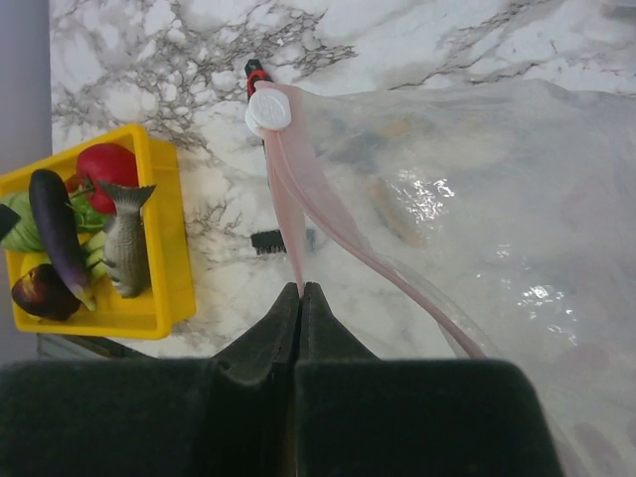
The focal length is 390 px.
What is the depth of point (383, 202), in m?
0.35
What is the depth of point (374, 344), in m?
0.37
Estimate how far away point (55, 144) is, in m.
0.63
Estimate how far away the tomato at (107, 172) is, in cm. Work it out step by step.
True span ≈ 8.1 cm
Endpoints: (107, 143), (107, 214)
Span in pixels = 214 − 143 = 71 px
Distance = focal length × true span / span in pixels = 390 × 8.1 / 71 = 44.5 cm
